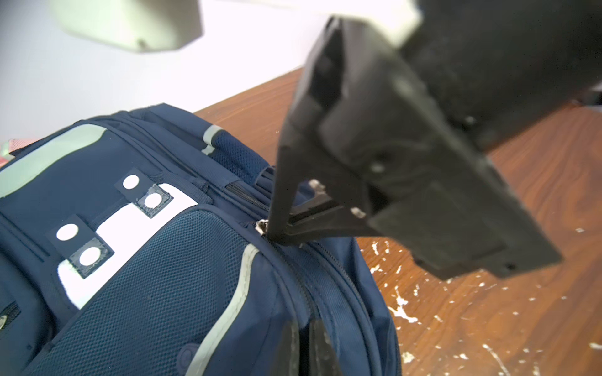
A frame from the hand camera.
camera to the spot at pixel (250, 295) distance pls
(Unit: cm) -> 11.4 centimeters
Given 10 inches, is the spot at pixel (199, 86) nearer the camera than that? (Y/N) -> N
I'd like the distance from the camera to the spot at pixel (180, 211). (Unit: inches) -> 6.0 inches
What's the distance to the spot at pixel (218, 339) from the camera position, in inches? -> 4.2 inches
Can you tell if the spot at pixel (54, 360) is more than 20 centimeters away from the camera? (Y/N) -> N
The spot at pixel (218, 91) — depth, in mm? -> 467 millimeters
